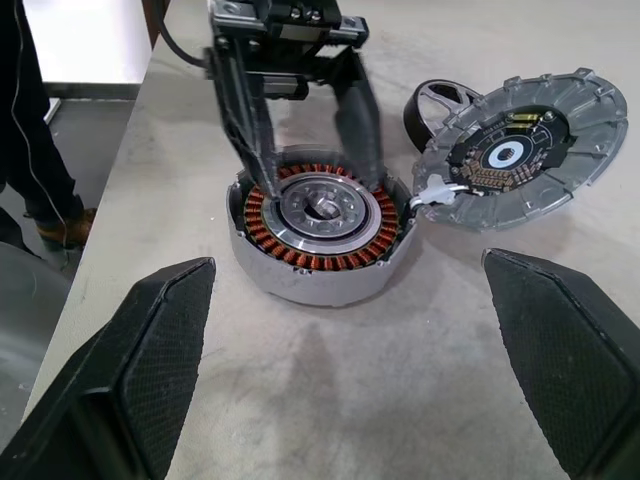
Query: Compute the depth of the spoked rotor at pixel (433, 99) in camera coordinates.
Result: The spoked rotor at pixel (433, 99) has a depth from the camera of 27cm.
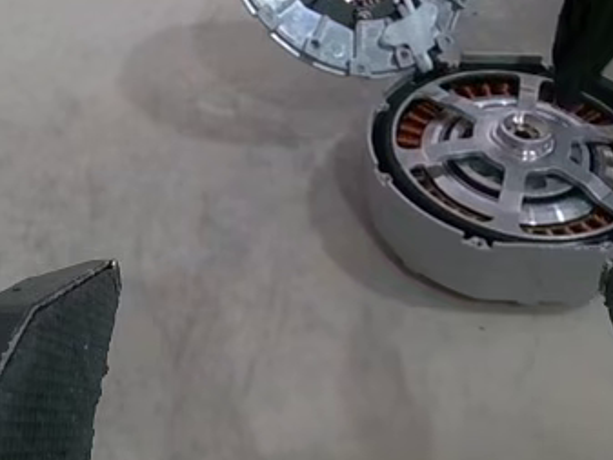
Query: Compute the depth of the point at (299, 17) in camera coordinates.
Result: The point at (299, 17) has a depth from the camera of 23cm.
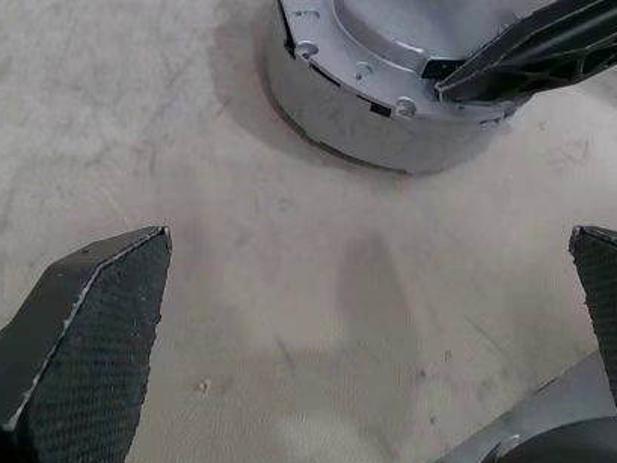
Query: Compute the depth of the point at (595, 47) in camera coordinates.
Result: The point at (595, 47) has a depth from the camera of 16cm.
